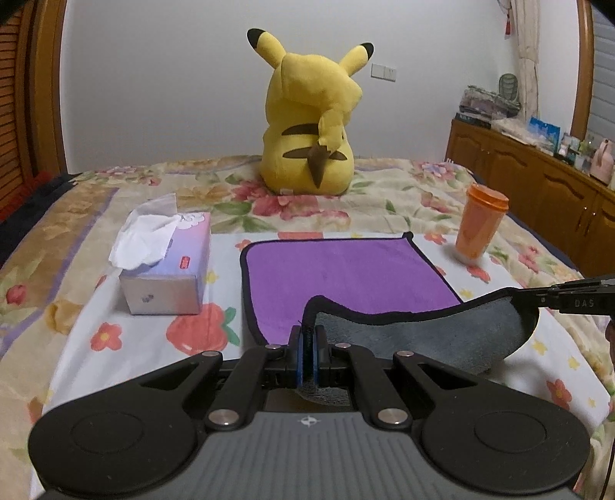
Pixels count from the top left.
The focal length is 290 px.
What's the straight distance from the purple towel near 346,275 over to the flowered bed sheet near 135,335 in inches? Digits only. Answer: 10.9
how far is the point at 170,404 from the tissue box near 169,265 in real life
I need it in inches. Digits only. Answer: 9.7
Could you work out the distance between the point at 208,304 and the yellow plush toy near 311,123 in inches? Digits only. Answer: 18.9
camera to the wooden cabinet near 538,192 distance pls
I need it in inches. Digits only. Answer: 42.9
What's the distance from my viewpoint to the tissue box near 169,265 in inches? Digits only. Answer: 10.9
Is it the point at 425,405 or the flowered bed sheet near 135,335 that's closer to the camera? Answer: point at 425,405
Estimate the real-world distance between the wooden cabinet near 538,192 and the point at 425,405. I need it in inches. Digits only. Answer: 62.6
